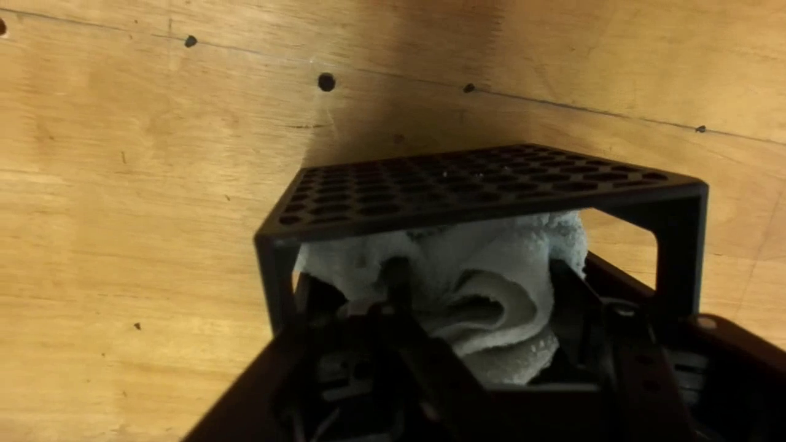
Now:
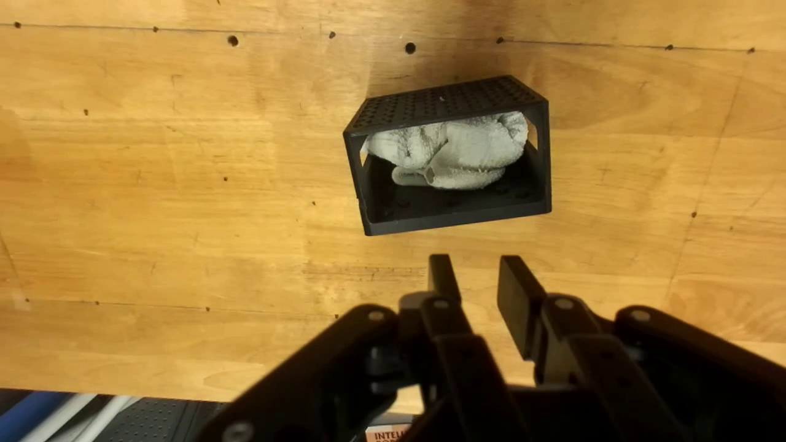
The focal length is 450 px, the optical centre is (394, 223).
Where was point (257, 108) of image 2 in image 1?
[38, 152]
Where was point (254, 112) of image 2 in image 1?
[31, 159]
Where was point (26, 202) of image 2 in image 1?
out of view
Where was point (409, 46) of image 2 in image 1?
[324, 79]
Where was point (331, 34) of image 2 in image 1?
[190, 40]
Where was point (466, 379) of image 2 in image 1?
on the gripper
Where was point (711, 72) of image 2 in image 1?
[749, 169]
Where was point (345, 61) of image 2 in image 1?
[212, 89]
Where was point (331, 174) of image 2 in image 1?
[174, 277]
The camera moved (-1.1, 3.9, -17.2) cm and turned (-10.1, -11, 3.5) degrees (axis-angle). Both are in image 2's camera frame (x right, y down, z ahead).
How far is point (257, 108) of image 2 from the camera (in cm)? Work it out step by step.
In image 1: (38, 152)
Lens distortion: small
Corrected for the turn = (38, 152) rotated by (10.1, 11, -3.5) degrees = (146, 99)
Shift in x = 146 - 257 = -111 px
Pixels from centre = 146 - 394 = -248 px
Depth = (focal length × move right - pixels from centre × move ahead) / shift = (450 × (-1.1) - (-248) × (-17.2)) / (-111) = (-495 - 4265.6) / (-111) = -4760.6 / (-111) = 42.9 cm
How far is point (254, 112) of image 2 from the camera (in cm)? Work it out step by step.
In image 1: (31, 159)
Lens distortion: small
Corrected for the turn = (31, 159) rotated by (10.1, 11, -3.5) degrees = (141, 107)
Shift in x = 141 - 254 = -113 px
Pixels from centre = 141 - 394 = -253 px
Depth = (focal length × move right - pixels from centre × move ahead) / shift = (450 × (-1.1) - (-253) × (-17.2)) / (-113) = (-495 - 4351.6) / (-113) = -4846.6 / (-113) = 42.9 cm
